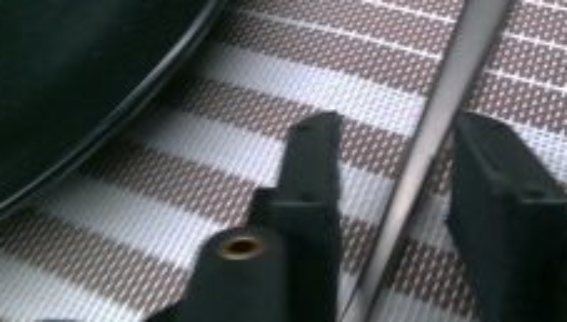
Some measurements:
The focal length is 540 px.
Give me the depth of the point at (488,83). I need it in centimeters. 12.3 cm.
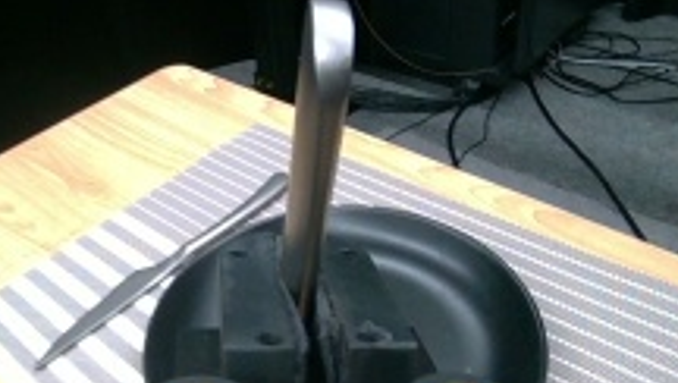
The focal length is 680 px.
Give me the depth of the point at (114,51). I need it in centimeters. 142.4 cm.
